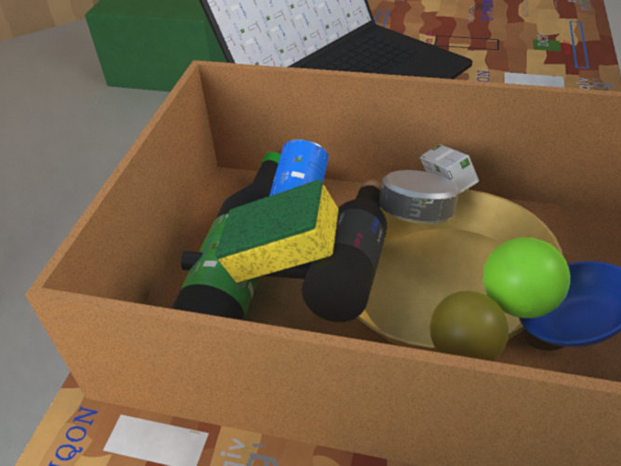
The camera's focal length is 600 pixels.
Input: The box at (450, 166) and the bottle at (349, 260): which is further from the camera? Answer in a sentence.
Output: My answer is the box.
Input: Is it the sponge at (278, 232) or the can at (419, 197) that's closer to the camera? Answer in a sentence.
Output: The sponge sits closer.
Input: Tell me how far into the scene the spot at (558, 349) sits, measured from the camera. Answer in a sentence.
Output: Its depth is about 63.6 cm.
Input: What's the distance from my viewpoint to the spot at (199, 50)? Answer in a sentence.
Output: It's roughly 240.1 cm from the lens.
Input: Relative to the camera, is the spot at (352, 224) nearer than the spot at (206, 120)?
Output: yes
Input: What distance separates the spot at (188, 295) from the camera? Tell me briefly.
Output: Maybe 62.4 cm.
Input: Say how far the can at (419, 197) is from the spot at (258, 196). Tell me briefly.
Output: About 20.1 cm.
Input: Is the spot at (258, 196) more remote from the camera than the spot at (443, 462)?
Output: yes
